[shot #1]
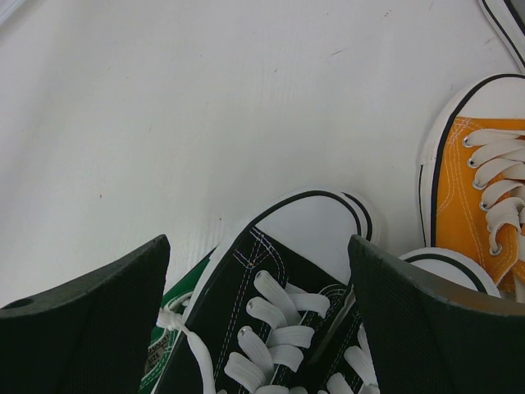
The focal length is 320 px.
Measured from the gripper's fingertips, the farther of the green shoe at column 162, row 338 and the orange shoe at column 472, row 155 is the orange shoe.
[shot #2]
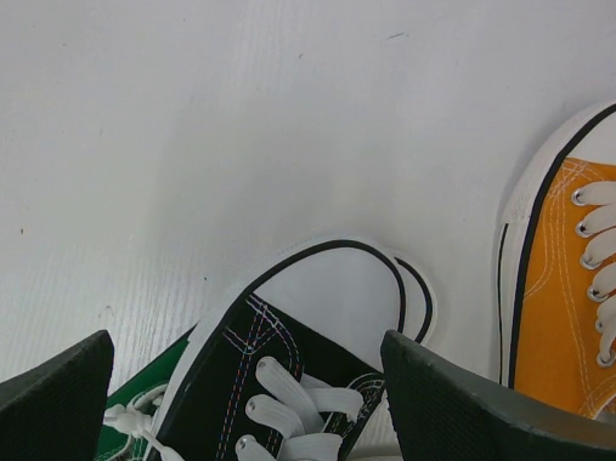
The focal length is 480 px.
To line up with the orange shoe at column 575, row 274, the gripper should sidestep right.
